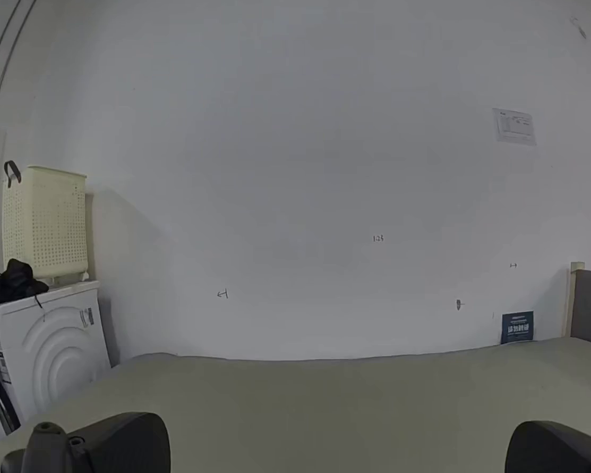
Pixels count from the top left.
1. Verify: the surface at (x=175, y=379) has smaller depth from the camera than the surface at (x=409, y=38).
Yes.
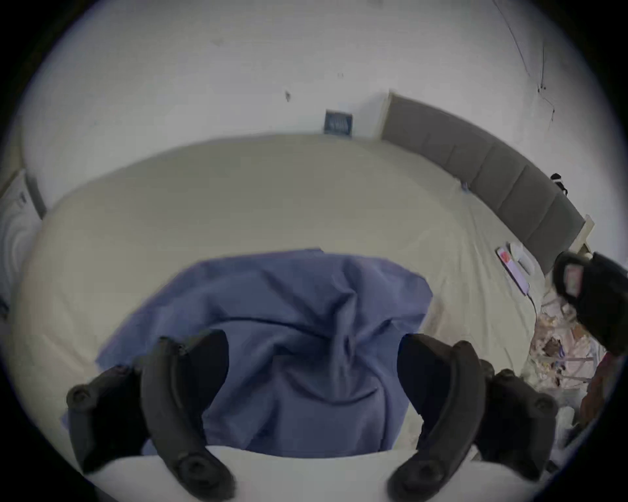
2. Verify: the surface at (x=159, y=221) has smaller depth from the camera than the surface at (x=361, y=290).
No.
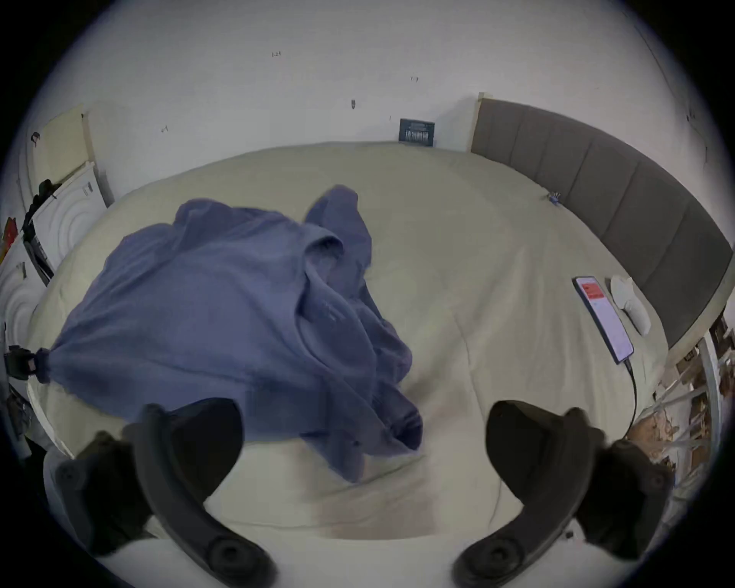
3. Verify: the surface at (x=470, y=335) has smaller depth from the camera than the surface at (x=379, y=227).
Yes.
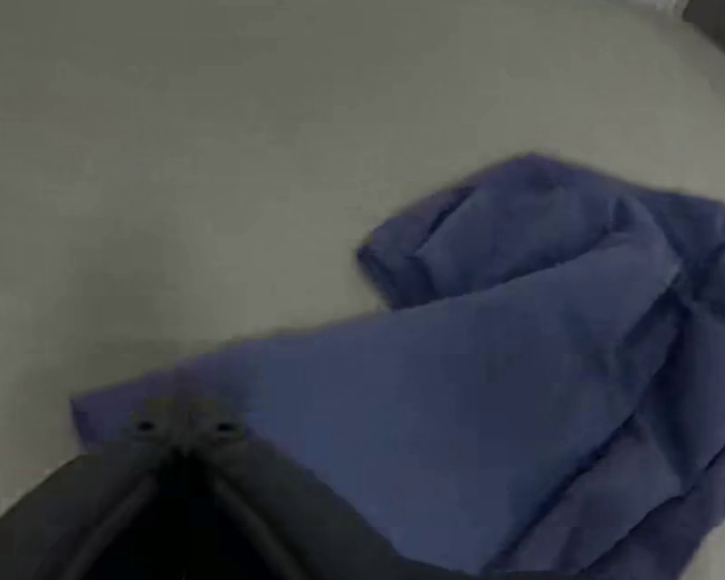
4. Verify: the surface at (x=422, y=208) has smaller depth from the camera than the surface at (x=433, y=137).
Yes.
